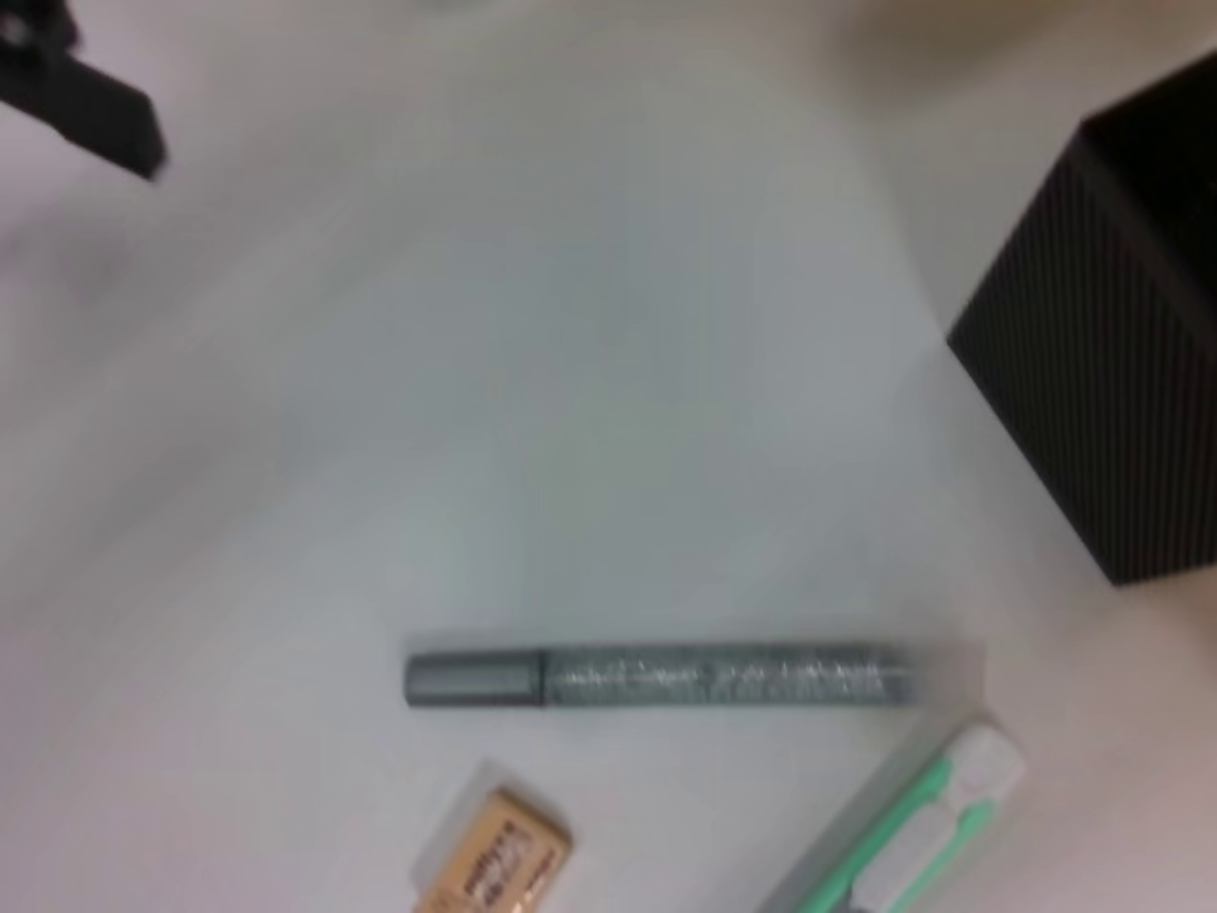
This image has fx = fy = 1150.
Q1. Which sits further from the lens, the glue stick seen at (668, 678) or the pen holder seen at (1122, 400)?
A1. glue stick

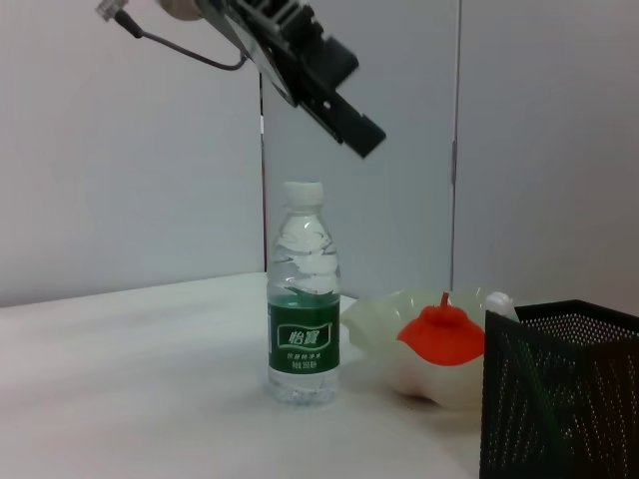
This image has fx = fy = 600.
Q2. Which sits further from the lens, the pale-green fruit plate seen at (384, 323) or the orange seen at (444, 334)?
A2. pale-green fruit plate

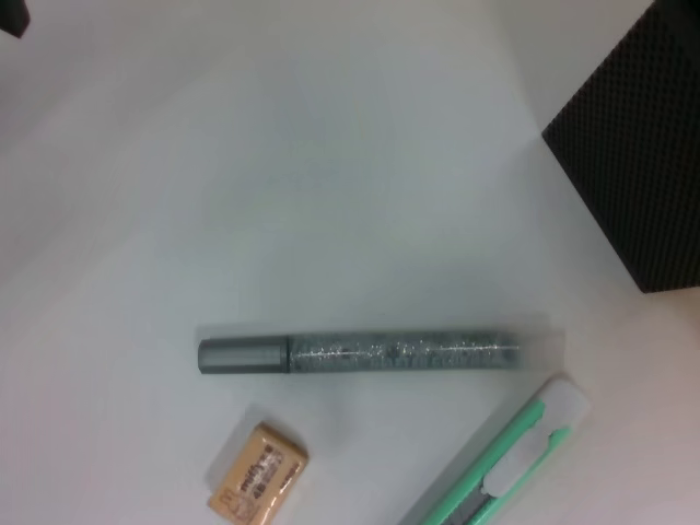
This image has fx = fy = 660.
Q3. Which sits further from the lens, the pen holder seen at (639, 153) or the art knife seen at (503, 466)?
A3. art knife

